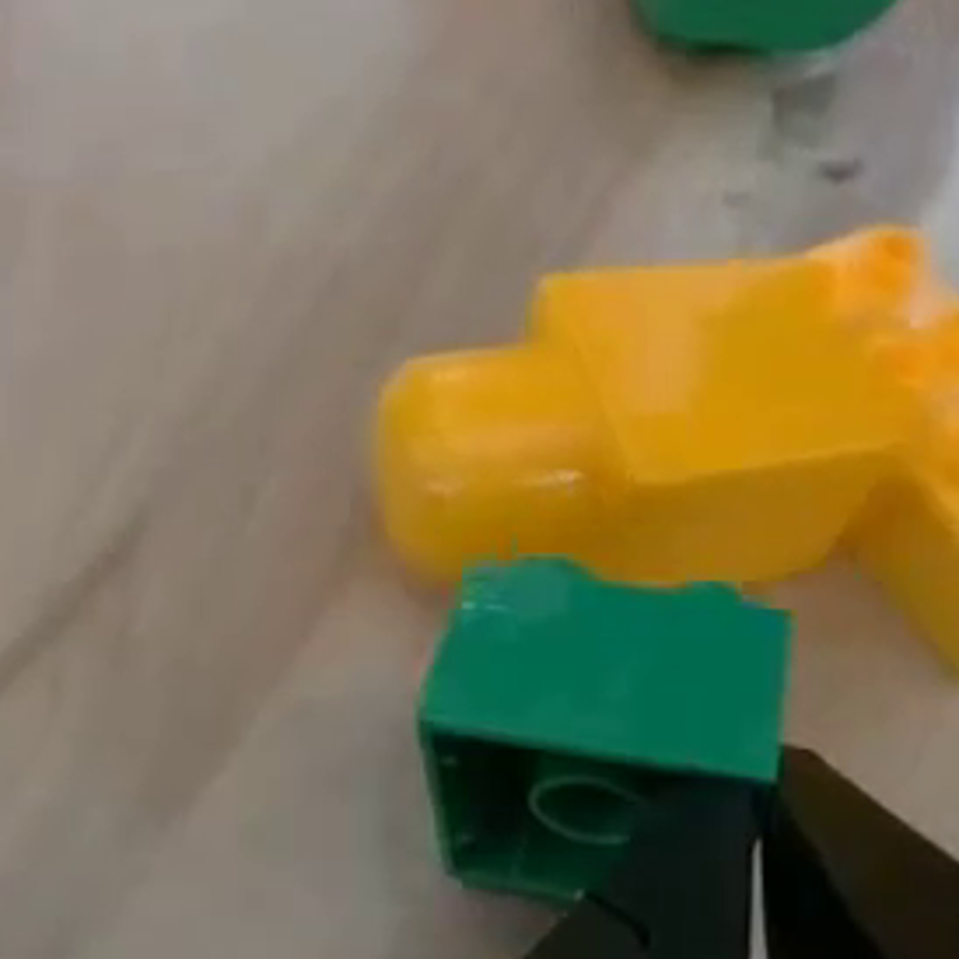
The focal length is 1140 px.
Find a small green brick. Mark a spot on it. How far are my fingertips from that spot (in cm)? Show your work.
Where the fingertips would meet: at (748, 791), depth ≈ 10.9 cm
Small green brick: at (603, 694), depth ≈ 10.1 cm
Ahead = object depth - fingertip depth = 10.1 - 10.9 = -0.8 cm
Right of the fingertips ≈ -1.4 cm
Down from the fingertips ≈ -1.0 cm
Straight-line distance = √(ahead² + right² + down²) = √((-0.8)² + (-1.4)² + (-1.0)²) = 1.9 cm
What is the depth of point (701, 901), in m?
0.07
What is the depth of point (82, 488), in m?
0.14
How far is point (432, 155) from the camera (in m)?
0.18
